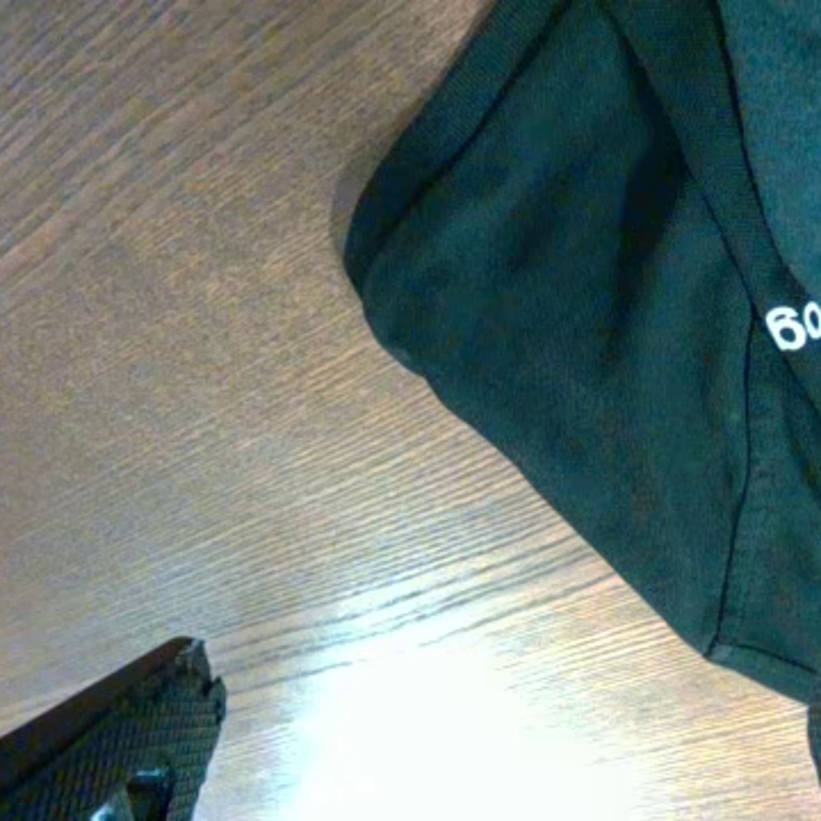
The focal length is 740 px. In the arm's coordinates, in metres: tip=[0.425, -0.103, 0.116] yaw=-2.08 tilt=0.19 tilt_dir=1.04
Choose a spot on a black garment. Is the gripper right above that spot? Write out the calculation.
Black garment: at (705, 343)
Where the gripper would land: (594, 374)
Error right in the image ≈ 0.027 m
Error up in the image ≈ 0.009 m
Image right, in the arm's axes = (cos(yaw), sin(yaw)) = (cos(-2.08), sin(-2.08)) = (-0.487, -0.873)
Image up, in the arm's axes = (-sin(yaw), cos(yaw)) = (0.873, -0.487)
Move = error right × image right + error up × image up = 0.027 × (-0.487, -0.873) + 0.009 × (0.873, -0.487) = (-0.005, -0.028) m
Target = tip + move = (0.425, -0.103) + (-0.005, -0.028) = (0.420, -0.131) m
Distance to move = √((-0.005)² + (-0.028)²) = 0.028 m
Lined up (within 0.02 m)? 0.028 ≥ 0.02, so no
